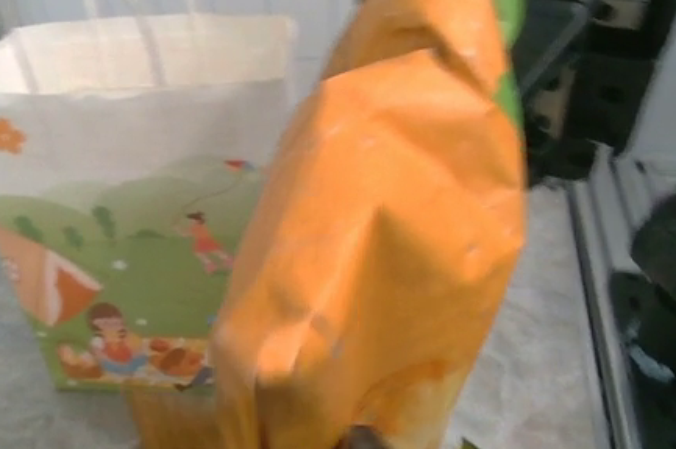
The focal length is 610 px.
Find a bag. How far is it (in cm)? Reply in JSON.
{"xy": [377, 258], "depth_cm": 8.4}
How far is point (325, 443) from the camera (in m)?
0.077
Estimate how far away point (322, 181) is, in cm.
8.4
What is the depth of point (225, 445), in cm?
7.0
